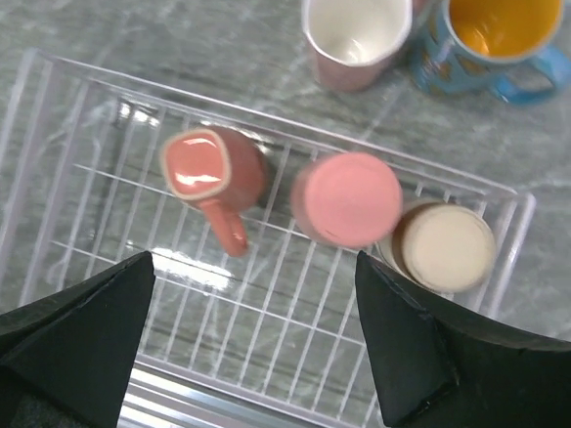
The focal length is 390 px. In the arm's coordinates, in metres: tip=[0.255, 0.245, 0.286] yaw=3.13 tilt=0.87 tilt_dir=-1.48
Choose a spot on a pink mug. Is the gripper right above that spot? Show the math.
Pink mug: at (213, 166)
Going straight down, the gripper lands at: (293, 229)
Error right in the image ≈ -0.048 m
Error up in the image ≈ 0.052 m
Image right, in the arm's axes = (cos(yaw), sin(yaw)) = (cos(3.13), sin(3.13)) = (-1.000, 0.012)
Image up, in the arm's axes = (-sin(yaw), cos(yaw)) = (-0.012, -1.000)
Move = error right × image right + error up × image up = -0.048 × (-1.000, 0.012) + 0.052 × (-0.012, -1.000) = (0.047, -0.053) m
Goal = tip + move = (0.255, 0.245) + (0.047, -0.053) = (0.302, 0.192) m
Length of the move = √(0.047² + (-0.053)²) = 0.071 m
Lined up (within 0.02 m)? 0.071 ≥ 0.02, so no
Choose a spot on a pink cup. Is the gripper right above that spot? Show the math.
Pink cup: at (346, 195)
Going straight down, the gripper lands at: (293, 229)
Error right in the image ≈ 0.044 m
Error up in the image ≈ 0.030 m
Image right, in the arm's axes = (cos(yaw), sin(yaw)) = (cos(3.13), sin(3.13)) = (-1.000, 0.012)
Image up, in the arm's axes = (-sin(yaw), cos(yaw)) = (-0.012, -1.000)
Move = error right × image right + error up × image up = 0.044 × (-1.000, 0.012) + 0.030 × (-0.012, -1.000) = (-0.044, -0.029) m
Goal = tip + move = (0.255, 0.245) + (-0.044, -0.029) = (0.211, 0.216) m
Length of the move = √((-0.044)² + (-0.029)²) = 0.053 m
Lined up (within 0.02 m)? 0.053 ≥ 0.02, so no
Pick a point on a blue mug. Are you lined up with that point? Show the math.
Blue mug: at (485, 29)
Going straight down, the gripper lands at: (293, 229)
Error right in the image ≈ 0.185 m
Error up in the image ≈ 0.193 m
Image right, in the arm's axes = (cos(yaw), sin(yaw)) = (cos(3.13), sin(3.13)) = (-1.000, 0.012)
Image up, in the arm's axes = (-sin(yaw), cos(yaw)) = (-0.012, -1.000)
Move = error right × image right + error up × image up = 0.185 × (-1.000, 0.012) + 0.193 × (-0.012, -1.000) = (-0.187, -0.191) m
Goal = tip + move = (0.255, 0.245) + (-0.187, -0.191) = (0.068, 0.054) m
Length of the move = √((-0.187)² + (-0.191)²) = 0.267 m
Lined up (within 0.02 m)? 0.267 ≥ 0.02, so no
